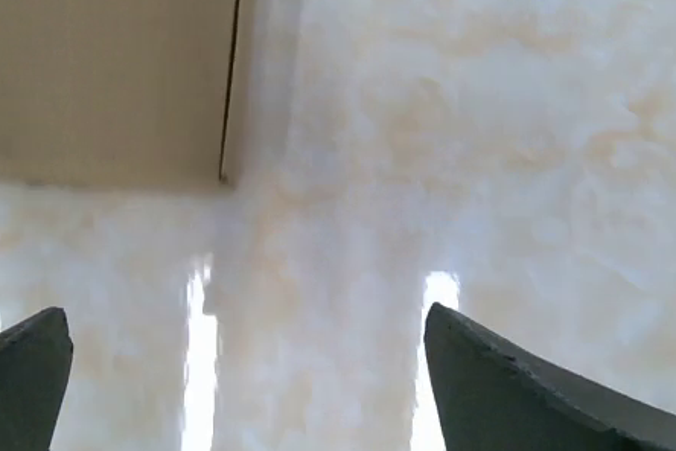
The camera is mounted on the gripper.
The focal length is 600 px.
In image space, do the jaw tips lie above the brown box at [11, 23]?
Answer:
no
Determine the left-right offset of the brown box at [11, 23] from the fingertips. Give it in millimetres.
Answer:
left: 101 mm
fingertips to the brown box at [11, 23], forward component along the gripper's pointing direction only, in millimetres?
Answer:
around 147 mm
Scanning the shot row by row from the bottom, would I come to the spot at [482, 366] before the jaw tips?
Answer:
yes
